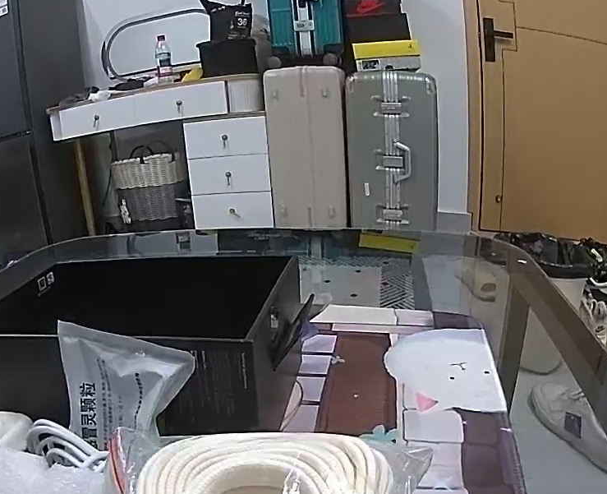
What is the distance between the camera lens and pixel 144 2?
2.265 meters

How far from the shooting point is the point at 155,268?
328 millimetres

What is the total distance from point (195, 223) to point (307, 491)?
2158mm

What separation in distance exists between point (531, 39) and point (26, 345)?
2507 millimetres

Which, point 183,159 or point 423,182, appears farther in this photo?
point 183,159

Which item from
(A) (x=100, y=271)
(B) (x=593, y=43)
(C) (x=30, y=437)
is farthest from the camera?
(B) (x=593, y=43)

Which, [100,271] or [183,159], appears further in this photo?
[183,159]

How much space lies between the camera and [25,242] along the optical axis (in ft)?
7.396

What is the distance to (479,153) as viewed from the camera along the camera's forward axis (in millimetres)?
2329

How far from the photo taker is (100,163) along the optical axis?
245.0 centimetres

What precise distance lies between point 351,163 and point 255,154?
0.383 m

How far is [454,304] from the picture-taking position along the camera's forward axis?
47.4 centimetres

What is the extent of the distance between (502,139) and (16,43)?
89.71 inches

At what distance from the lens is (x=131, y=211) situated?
2275 mm

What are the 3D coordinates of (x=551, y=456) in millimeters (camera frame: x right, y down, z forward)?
(145, 109, 246)

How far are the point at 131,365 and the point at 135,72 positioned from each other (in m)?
2.446

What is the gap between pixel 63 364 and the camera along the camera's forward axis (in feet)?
0.693

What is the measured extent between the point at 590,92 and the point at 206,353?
2562 millimetres

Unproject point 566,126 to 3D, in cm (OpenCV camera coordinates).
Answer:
(127.1, -66.7, 220.8)

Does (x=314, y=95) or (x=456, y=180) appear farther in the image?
(x=456, y=180)

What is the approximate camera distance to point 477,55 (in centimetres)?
219.4

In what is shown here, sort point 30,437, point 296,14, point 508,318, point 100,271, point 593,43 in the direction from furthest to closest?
point 593,43, point 296,14, point 508,318, point 100,271, point 30,437

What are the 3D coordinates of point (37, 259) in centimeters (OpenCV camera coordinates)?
(-39.9, -0.1, 69.6)
